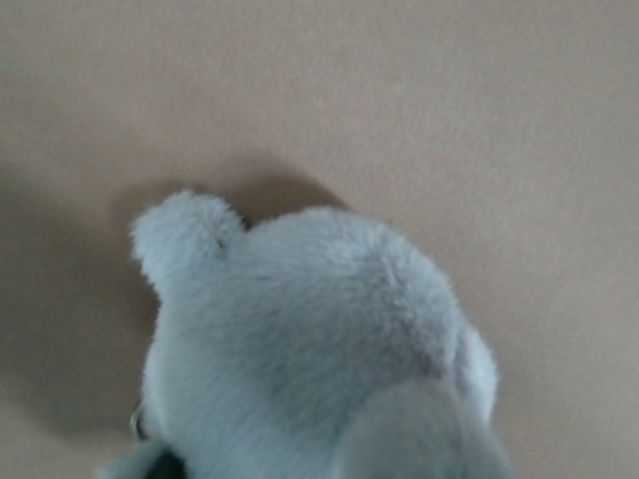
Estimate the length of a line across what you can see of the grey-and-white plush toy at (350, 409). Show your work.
Actual size ≈ 7.8 cm
Edges: (143, 385), (489, 426)
Size in the image = sqrt((489 - 143)^2 + (426 - 385)^2) = 348 px
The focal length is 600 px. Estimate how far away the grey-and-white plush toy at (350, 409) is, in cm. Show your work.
Depth = focal length * actual size / size in the image = 600 * 7.8 / 348 = 13.4 cm
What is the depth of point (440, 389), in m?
0.121
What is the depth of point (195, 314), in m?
0.133
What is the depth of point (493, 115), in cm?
17.0
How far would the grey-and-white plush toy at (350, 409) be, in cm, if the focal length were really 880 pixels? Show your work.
Depth = focal length * actual size / size in the image = 880 * 7.8 / 348 = 19.7 cm
